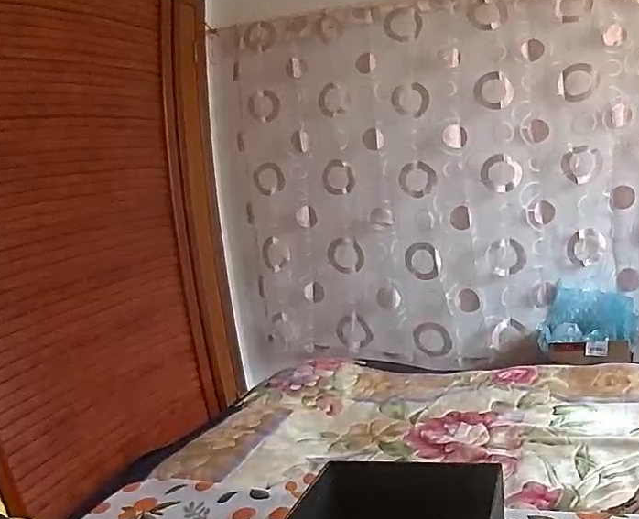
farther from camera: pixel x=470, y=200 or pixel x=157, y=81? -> pixel x=470, y=200
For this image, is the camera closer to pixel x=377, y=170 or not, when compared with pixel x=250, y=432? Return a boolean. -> false
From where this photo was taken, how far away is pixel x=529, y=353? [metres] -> 2.05
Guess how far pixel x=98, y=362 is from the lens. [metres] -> 1.16
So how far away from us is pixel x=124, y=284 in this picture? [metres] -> 1.26
